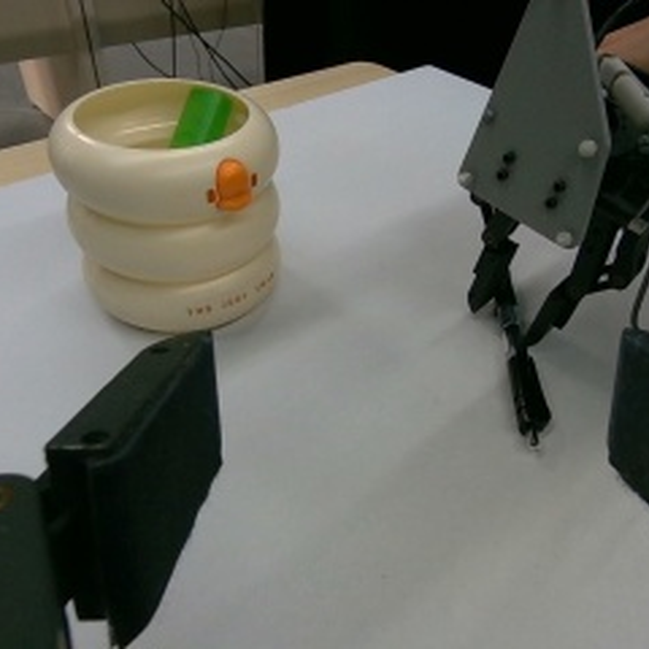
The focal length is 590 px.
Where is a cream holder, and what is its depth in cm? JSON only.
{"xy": [174, 209], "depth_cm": 24.7}
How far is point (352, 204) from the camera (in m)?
0.415
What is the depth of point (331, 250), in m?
0.371
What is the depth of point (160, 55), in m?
2.083
